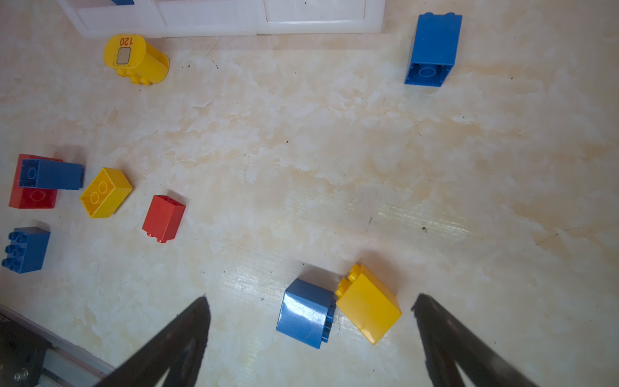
**Question:** In image coordinates, must the blue lego located at [437, 35] move up or down to reach the yellow square brick located at [108, 190]?
A) up B) down
**Answer:** B

**Question:** Comparing the gripper with the blue cube brick located at [54, 172], is the gripper the one farther to the right?
A) Yes B) No
**Answer:** A

**Question:** hey, in this photo is the yellow square brick located at [108, 190] on the left or right side of the blue lego located at [437, 35]?
A) left B) right
**Answer:** A

**Question:** Which direction in the image, down or up, should the blue cube brick located at [54, 172] be moved toward the blue lego located at [437, 35]?
A) up B) down
**Answer:** A

**Question:** From the camera's point of view, does the blue lego located at [437, 35] need to move closer or farther to get to the yellow square brick located at [108, 190]?
A) closer B) farther
**Answer:** B

**Question:** If the robot picked up the blue cube brick located at [54, 172] and carried it to the blue lego located at [437, 35], would that object end up farther from the camera or closer to it than where it started?
A) closer B) farther
**Answer:** A

